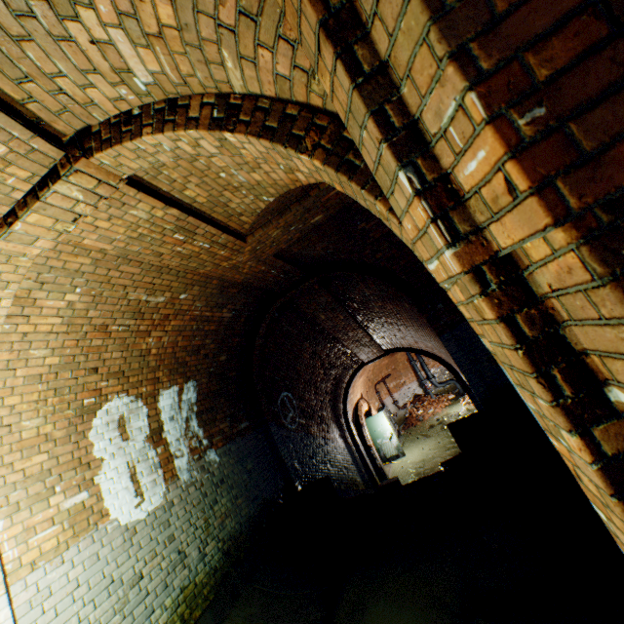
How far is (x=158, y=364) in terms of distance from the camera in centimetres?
485

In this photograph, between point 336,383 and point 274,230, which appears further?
point 336,383

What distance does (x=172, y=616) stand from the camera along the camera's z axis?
3.70m

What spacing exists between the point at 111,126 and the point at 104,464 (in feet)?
12.4

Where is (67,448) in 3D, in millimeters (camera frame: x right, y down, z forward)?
(-2770, 1554, 3539)

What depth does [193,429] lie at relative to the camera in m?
5.33

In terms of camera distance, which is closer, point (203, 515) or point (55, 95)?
point (55, 95)

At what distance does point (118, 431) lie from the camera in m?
4.14

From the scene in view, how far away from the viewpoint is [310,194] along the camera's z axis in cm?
412

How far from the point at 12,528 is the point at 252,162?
3999 mm

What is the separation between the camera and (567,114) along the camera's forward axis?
653 millimetres

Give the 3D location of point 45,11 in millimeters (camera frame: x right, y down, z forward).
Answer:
(-1239, -1397, 1449)

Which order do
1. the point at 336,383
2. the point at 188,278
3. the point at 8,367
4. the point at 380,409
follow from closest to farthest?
the point at 8,367 < the point at 188,278 < the point at 336,383 < the point at 380,409

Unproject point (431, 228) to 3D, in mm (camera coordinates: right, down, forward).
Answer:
(392, -273, 1023)

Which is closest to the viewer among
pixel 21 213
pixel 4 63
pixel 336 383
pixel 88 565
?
pixel 4 63

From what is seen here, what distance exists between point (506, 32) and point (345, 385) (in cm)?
1141

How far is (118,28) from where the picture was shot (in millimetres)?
1516

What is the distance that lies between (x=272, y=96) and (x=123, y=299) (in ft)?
10.8

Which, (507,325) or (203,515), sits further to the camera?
(203,515)

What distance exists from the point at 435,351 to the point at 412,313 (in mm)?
2906

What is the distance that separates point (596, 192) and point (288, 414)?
837 cm

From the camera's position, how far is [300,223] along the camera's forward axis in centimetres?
461

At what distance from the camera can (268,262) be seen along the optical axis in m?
5.32
